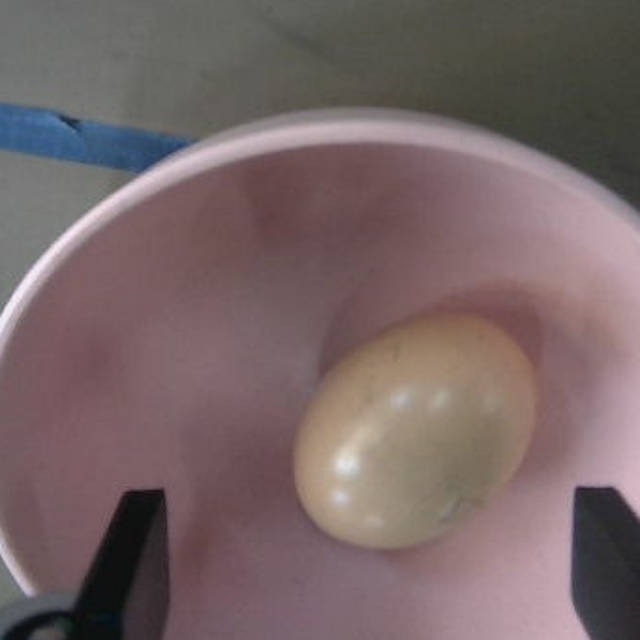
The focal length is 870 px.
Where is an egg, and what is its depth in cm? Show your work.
Position in the image: (417, 423)
Edge pixels: (316, 520), (510, 338)
Span in the image = sqrt((510 - 316)^2 + (520 - 338)^2) = 266 px
Real span: about 5.7 cm
Depth = focal length * real span / span in the image = 870 * 5.7 / 266 = 18.6 cm
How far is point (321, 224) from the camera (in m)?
0.183
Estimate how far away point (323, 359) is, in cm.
19.9
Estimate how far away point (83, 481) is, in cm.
17.6
